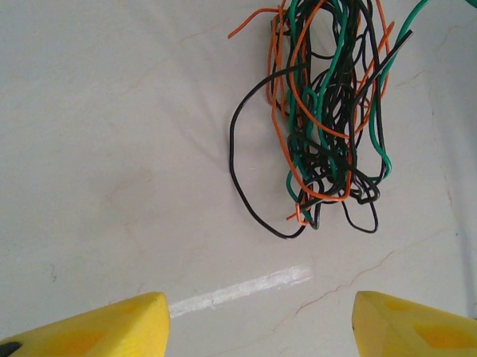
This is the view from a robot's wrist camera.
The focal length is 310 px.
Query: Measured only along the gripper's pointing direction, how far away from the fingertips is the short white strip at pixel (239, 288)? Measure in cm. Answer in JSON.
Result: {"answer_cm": 8}
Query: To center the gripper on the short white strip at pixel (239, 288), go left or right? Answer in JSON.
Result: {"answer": "left"}
